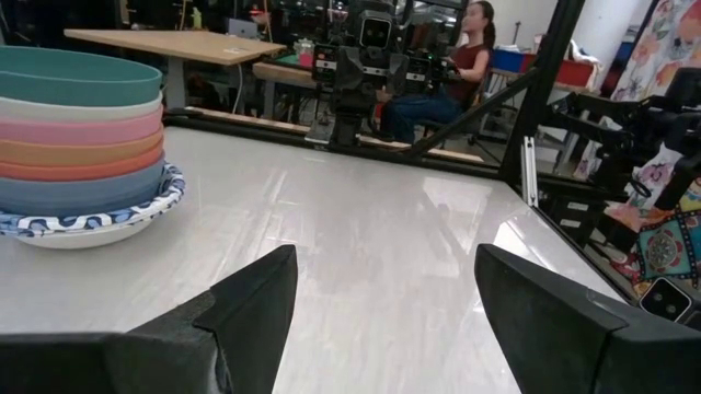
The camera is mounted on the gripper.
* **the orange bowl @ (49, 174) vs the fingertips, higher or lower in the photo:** higher
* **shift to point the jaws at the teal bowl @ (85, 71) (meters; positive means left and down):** 0.293, -0.057
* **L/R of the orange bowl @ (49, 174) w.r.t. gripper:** left
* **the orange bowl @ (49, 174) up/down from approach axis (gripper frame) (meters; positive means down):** 0.025
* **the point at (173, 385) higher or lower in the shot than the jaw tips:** lower
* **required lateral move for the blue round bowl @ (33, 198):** left
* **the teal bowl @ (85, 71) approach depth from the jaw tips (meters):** 0.295
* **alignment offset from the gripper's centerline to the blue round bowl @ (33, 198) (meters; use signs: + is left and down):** 0.284, 0.045
